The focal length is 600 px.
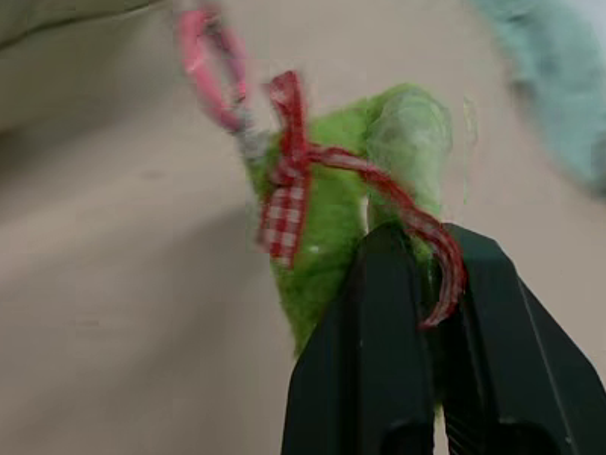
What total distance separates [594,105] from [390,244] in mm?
433

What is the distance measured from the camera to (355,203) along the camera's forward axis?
93 millimetres

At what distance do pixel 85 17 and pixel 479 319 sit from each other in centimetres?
11.6

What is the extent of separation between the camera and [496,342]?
6.6 centimetres

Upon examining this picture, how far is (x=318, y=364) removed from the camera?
6.8 cm

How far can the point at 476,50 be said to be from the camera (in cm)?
43.9

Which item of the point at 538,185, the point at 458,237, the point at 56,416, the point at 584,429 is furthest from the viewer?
the point at 538,185

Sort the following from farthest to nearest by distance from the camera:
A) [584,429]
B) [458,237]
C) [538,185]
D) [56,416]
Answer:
1. [538,185]
2. [56,416]
3. [458,237]
4. [584,429]

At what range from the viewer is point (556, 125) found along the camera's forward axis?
0.439m

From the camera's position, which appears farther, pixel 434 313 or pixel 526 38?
pixel 526 38

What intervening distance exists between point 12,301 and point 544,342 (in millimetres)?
155

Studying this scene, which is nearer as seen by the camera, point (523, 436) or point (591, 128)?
point (523, 436)

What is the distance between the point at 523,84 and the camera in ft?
1.429

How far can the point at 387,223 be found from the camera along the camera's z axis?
0.278 feet

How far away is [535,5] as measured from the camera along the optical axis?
459 mm

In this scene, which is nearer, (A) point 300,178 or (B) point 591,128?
(A) point 300,178

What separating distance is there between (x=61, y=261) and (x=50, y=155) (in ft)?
0.123

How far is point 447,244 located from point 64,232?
0.491ft

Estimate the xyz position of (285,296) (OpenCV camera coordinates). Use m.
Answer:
(-0.002, 0.011, 0.095)

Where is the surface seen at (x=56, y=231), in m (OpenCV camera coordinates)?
(-0.076, 0.001, 0.193)

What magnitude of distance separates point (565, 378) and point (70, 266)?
0.527 ft

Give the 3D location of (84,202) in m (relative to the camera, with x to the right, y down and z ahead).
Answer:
(-0.071, -0.008, 0.201)

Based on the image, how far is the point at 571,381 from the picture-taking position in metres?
0.064
